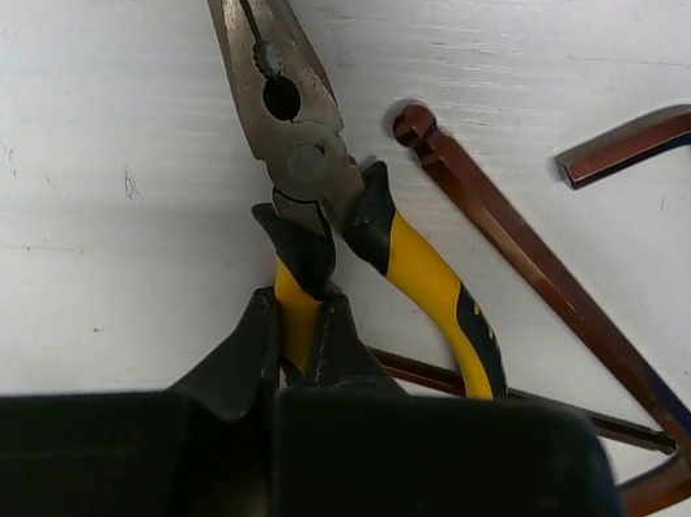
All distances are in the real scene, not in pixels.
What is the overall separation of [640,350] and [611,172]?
0.066 meters

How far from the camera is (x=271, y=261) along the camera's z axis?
0.142 metres

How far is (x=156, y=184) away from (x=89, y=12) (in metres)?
0.042

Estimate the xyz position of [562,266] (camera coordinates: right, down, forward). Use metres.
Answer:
(0.058, 0.002, 0.140)

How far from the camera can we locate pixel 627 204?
13.5cm

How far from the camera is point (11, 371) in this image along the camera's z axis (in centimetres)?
16.3

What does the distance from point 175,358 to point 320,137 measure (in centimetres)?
9.0

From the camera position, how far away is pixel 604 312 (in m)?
0.150

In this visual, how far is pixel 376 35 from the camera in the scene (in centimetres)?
11.2

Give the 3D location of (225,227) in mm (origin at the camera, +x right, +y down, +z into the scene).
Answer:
(-32, -8, 137)

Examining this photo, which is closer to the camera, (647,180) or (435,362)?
(647,180)

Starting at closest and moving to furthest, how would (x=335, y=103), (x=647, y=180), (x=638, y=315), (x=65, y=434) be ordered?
(x=65, y=434), (x=335, y=103), (x=647, y=180), (x=638, y=315)

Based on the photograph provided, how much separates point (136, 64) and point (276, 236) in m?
0.051

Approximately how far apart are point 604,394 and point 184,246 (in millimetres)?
141

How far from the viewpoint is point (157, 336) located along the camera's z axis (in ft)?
0.512

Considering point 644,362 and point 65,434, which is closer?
point 65,434

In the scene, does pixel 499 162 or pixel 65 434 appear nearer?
pixel 65 434

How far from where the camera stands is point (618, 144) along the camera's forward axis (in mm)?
124

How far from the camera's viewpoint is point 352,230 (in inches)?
4.80

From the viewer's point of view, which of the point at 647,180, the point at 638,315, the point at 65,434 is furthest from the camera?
the point at 638,315

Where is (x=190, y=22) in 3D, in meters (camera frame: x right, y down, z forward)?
(-0.034, -0.052, 0.110)

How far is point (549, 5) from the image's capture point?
0.110 metres

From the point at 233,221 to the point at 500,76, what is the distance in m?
0.075
